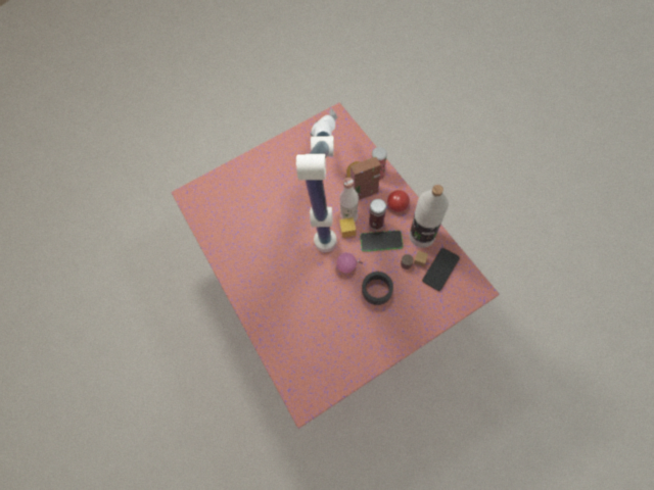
Q1. I'm trying to tell which is farther from the camera, the phone @ [381, 241] or the point at [625, 160].
A1. point at [625, 160]

Q2. Am I right that the point at [328, 242] is closer to the camera than the bottle @ [428, 216], or not?
A2. No.

Q3. Is the point at [162, 102] or is the point at [386, 233] the farther one from the camera?
A3. point at [162, 102]

Q4. What is the distance between the camera and the box @ [366, 178] (feet)?
A4. 4.6

Q5. So how far away from us is the point at [313, 213] in this picture (feet)?
A5. 4.1

